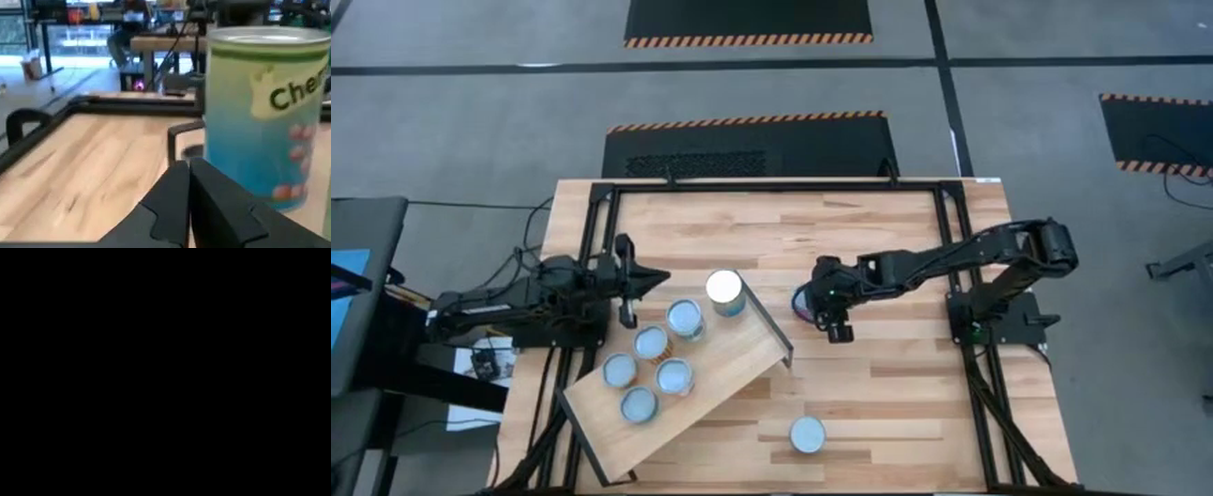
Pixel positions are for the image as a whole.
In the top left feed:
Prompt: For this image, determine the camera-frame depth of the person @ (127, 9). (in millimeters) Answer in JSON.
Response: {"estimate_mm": 4396}

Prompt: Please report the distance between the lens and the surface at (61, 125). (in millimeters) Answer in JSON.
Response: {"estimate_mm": 753}

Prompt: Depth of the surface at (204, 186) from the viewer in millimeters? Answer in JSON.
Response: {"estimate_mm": 86}

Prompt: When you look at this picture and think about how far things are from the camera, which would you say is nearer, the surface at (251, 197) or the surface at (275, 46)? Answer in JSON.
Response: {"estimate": "surface at (251, 197)"}

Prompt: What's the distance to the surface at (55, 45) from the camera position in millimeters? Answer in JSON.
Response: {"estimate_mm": 5016}

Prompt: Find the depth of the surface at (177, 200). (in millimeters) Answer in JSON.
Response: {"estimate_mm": 76}

